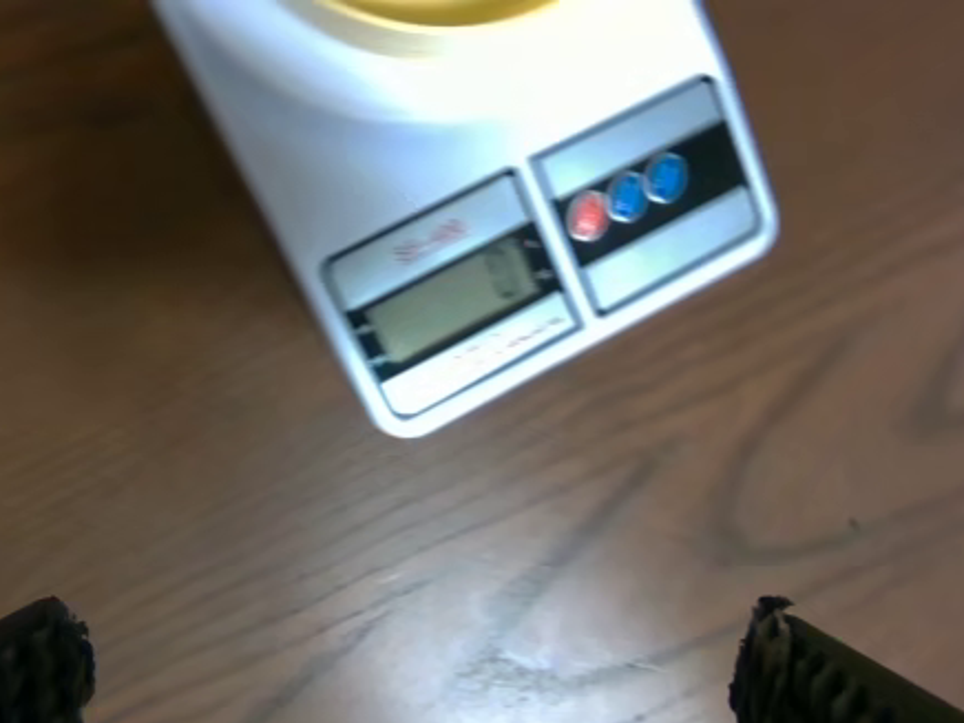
Query: Grasp planning: width of the display? Give it in meters. Answer in a sentence.
Result: The estimated width of the display is 0.019 m.
Query: What is the true 3D distance from the scale at (509, 184) to the display at (478, 286)? Give it in meters. Answer in a sentence.
Result: The distance from the scale at (509, 184) to the display at (478, 286) is 0.032 m.
Query: How long is the display physically? Give it in meters. Answer in a sentence.
Result: From one end to the other, the display is roughly 0.052 m.
